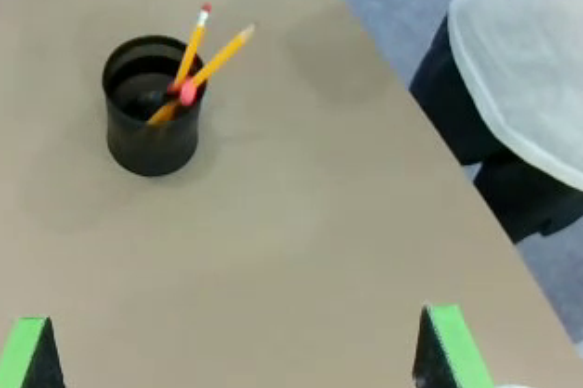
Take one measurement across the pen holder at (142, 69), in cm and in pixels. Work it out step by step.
Actual size ≈ 12.0 cm
Edges: (154, 36), (154, 175)
Size in pixels = 175 − 36 = 139 px
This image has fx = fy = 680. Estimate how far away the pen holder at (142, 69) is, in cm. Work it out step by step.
Depth = focal length × actual size / size in pixels = 680 × 12.0 / 139 = 58.7 cm
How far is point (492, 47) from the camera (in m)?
0.740
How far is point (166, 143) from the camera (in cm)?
54.4
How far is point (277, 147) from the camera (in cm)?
61.6
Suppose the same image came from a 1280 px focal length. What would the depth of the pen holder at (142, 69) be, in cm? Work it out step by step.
Depth = focal length × actual size / size in pixels = 1280 × 12.0 / 139 = 110.5 cm
